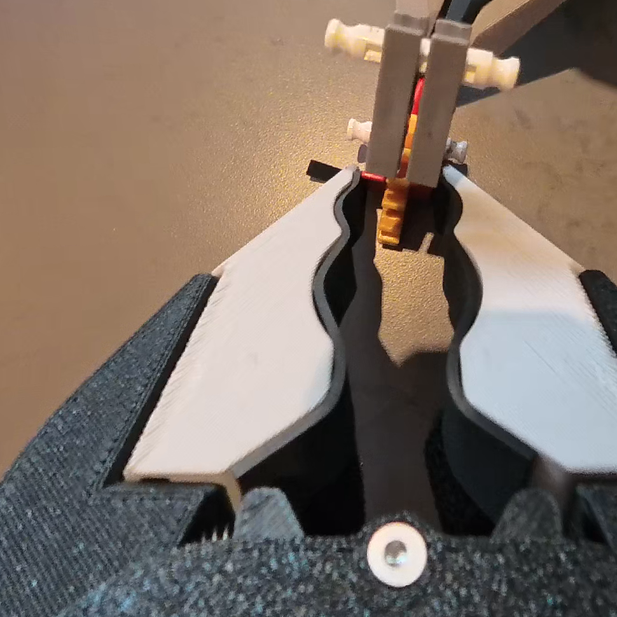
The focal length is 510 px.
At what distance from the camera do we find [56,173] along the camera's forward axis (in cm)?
16.9

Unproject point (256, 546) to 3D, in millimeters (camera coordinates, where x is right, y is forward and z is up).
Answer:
(-4, 58, -23)

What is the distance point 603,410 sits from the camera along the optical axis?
6.6 cm

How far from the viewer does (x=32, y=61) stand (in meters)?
0.17

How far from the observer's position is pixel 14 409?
0.564ft

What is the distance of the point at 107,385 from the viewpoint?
0.08 meters

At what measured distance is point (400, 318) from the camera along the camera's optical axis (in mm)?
149

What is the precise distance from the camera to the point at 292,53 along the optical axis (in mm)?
154

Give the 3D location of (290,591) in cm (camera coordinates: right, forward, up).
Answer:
(0.0, 5.5, -2.6)

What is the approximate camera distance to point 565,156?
0.14 m

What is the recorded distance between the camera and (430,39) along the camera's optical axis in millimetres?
77
